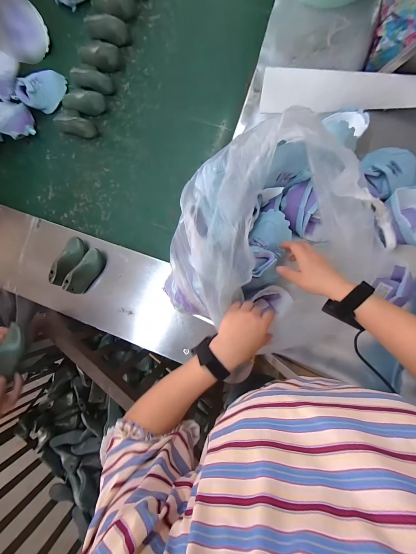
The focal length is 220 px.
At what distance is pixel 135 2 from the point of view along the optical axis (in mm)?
680

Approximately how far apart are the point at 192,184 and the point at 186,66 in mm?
501

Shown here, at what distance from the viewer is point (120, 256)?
630 mm

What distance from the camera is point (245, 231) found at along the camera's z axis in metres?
0.37

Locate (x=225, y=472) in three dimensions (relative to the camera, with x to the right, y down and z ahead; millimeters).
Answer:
(16, 178, 191)

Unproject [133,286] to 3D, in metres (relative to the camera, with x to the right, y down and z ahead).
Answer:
(-0.211, 0.031, 0.631)

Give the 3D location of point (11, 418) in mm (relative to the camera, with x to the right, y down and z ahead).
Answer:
(-827, 603, 887)

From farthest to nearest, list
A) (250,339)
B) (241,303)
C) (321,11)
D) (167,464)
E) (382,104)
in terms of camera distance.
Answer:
(321,11) → (382,104) → (241,303) → (250,339) → (167,464)

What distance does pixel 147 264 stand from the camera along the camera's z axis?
627mm

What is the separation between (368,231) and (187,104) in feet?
1.89

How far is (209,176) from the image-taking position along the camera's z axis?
0.39 m

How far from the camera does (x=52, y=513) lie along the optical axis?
771mm

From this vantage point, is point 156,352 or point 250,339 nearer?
point 250,339

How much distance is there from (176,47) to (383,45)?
1.694 feet

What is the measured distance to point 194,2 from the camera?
0.68m

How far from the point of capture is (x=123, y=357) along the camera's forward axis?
0.93 meters

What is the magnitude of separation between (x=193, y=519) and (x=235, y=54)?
920mm

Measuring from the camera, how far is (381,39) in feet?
1.85

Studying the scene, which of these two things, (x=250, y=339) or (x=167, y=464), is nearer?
(x=167, y=464)

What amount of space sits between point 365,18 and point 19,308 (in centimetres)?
124.9

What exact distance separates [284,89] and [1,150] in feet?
2.82

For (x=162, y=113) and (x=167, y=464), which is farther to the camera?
(x=162, y=113)

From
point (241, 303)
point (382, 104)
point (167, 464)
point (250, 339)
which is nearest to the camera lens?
point (167, 464)
